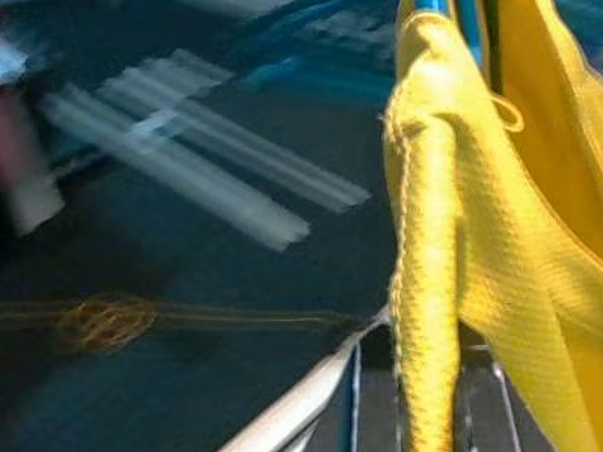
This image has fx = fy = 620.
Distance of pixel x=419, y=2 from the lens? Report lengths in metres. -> Roughly 0.126 metres.
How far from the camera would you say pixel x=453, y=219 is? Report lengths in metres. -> Roughly 0.089 metres.
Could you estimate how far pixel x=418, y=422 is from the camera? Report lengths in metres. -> Roughly 0.073 metres.
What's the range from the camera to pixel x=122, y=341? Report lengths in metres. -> Roughly 1.153 metres.
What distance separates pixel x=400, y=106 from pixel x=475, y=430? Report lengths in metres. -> Roughly 0.055 metres.
